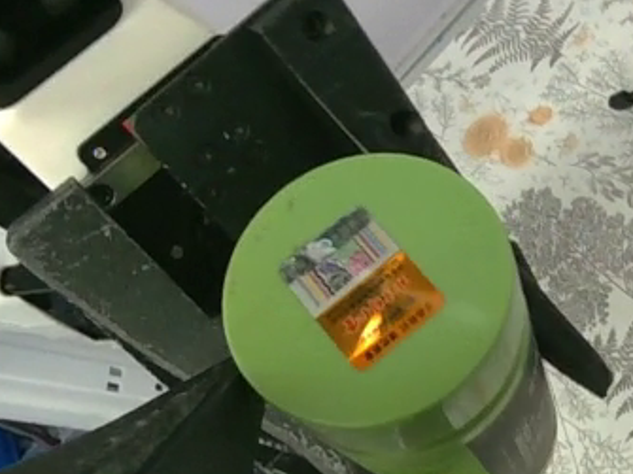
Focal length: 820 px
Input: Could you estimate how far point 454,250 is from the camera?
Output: 13.2 centimeters
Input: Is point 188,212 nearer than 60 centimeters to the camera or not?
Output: yes
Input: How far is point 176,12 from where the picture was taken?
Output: 22.6 centimeters
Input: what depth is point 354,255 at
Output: 13.7 centimeters
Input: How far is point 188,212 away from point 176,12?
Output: 5.3 centimeters
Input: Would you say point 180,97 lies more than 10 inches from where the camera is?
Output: no
